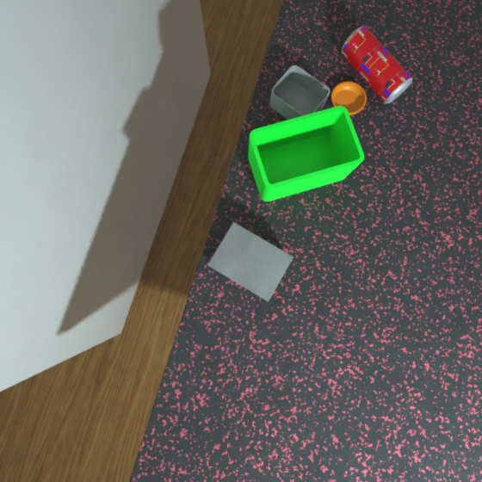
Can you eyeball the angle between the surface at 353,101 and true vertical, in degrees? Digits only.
90

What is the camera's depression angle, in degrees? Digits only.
83

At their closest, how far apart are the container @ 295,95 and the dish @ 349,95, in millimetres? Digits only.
10

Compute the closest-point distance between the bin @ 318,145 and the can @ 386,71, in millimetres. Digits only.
106

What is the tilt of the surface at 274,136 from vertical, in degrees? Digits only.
0

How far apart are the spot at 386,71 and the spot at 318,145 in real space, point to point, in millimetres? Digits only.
162

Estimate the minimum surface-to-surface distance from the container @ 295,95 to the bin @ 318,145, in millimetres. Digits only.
15

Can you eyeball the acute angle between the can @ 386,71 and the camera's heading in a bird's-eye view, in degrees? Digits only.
39

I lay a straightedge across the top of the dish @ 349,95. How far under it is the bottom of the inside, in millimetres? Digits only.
12

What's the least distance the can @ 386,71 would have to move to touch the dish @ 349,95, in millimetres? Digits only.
12

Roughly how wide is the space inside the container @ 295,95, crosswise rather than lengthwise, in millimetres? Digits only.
68

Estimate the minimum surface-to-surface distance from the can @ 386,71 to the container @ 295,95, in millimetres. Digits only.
76

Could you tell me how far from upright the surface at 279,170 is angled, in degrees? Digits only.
90

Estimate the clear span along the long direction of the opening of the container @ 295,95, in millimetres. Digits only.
82

